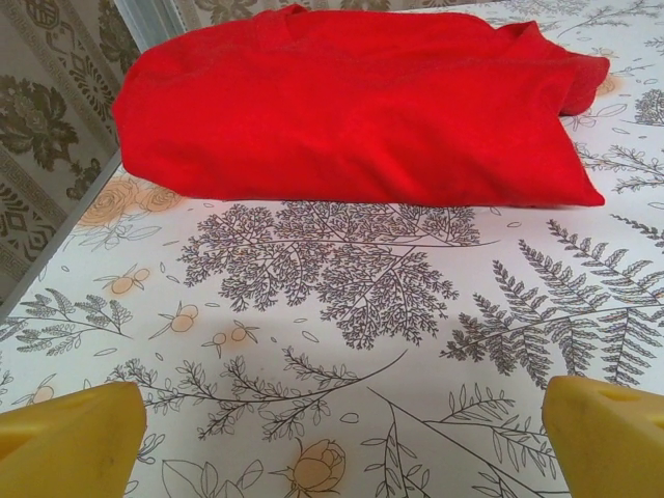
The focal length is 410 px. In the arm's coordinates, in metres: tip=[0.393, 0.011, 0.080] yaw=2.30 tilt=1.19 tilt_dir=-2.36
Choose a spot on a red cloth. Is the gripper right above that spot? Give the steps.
Red cloth: pixel (292, 103)
Spot straight below the gripper: (367, 467)
Offset right in the picture ~ -0.021 m
Offset up in the picture ~ 0.142 m
Picture right, in the arm's axes = (cos(yaw), sin(yaw)) = (cos(2.30), sin(2.30)) = (-0.666, 0.746)
Picture up, in the arm's axes = (-sin(yaw), cos(yaw)) = (-0.746, -0.666)
Move = offset right * picture right + offset up * picture up = -0.021 * (-0.666, 0.746) + 0.142 * (-0.746, -0.666) = (-0.092, -0.110) m
Goal = tip + move = (0.393, 0.011) + (-0.092, -0.110) = (0.301, -0.099) m
Distance to move = sqrt((-0.092)**2 + (-0.110)**2) = 0.143 m
Lined up (within 0.02 m)? 0.143 >= 0.02, so no
